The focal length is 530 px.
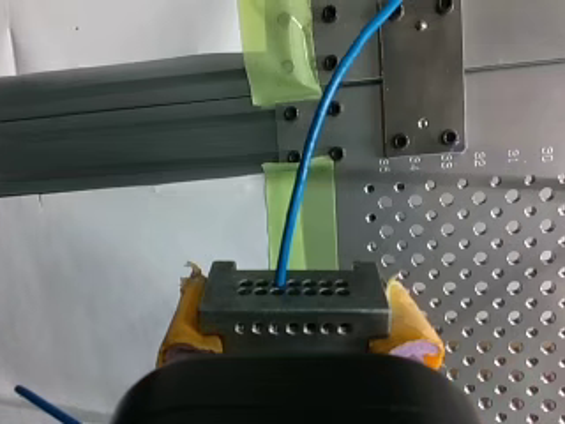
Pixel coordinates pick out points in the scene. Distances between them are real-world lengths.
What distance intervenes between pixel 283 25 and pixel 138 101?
4.87 inches

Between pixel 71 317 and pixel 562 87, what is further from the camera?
pixel 71 317

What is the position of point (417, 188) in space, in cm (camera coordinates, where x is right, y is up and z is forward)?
(9.0, 1.6, 35.5)

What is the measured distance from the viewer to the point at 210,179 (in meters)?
0.393

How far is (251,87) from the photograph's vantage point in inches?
14.69

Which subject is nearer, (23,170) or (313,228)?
(313,228)

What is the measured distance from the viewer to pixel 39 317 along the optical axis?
0.449 metres

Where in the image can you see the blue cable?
(306, 166)

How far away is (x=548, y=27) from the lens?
325 mm

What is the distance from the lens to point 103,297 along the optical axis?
16.88 inches

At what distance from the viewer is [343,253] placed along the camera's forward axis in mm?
373

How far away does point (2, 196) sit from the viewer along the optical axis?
1.447ft

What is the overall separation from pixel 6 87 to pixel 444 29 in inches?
13.15

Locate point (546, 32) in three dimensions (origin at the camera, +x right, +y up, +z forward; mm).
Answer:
(160, 108, 326)

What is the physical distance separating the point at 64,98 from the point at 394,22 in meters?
0.254

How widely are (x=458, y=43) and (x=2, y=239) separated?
381 mm

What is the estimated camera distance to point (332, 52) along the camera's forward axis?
35.7cm

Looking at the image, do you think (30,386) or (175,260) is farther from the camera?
(30,386)

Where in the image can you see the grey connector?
(293,306)
